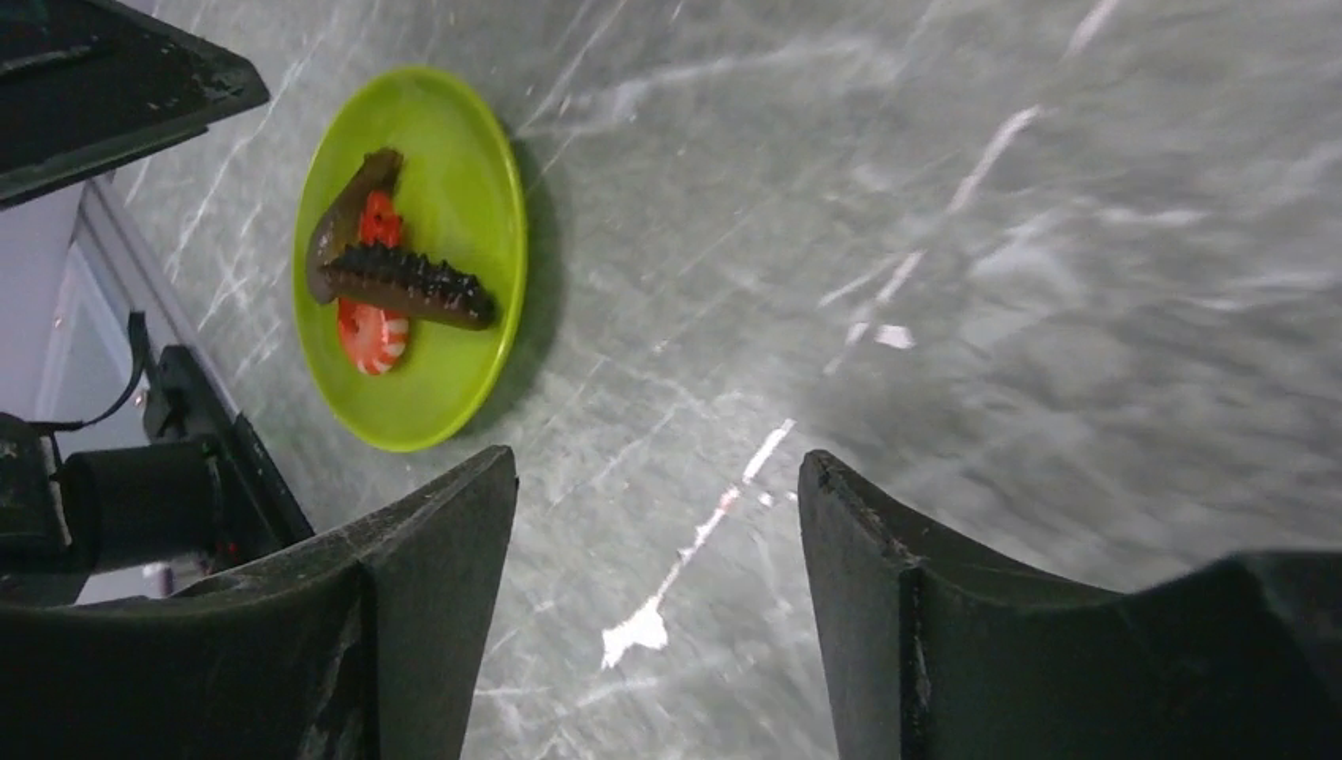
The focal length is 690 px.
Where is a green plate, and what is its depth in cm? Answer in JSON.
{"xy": [417, 111], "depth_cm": 27.4}
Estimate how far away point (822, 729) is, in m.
0.195
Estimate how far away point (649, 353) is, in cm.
22.6
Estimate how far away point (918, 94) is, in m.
0.177
